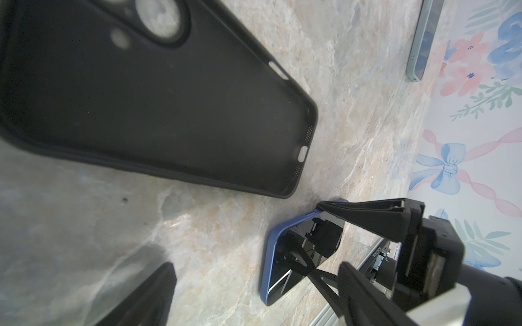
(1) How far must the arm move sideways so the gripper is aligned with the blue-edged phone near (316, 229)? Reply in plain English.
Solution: About 6.5 centimeters right.
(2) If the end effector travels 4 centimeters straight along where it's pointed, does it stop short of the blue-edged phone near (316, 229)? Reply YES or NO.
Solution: YES
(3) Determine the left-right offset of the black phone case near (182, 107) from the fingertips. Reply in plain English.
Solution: 3.3 centimeters left, roughly.
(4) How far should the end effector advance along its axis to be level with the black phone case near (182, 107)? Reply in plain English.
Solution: 2.7 centimeters more.
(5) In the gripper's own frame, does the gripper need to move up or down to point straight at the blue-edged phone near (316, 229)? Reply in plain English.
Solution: Move down.
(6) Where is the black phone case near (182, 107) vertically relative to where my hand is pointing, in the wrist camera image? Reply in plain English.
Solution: Around 7.3 centimeters up, I think.
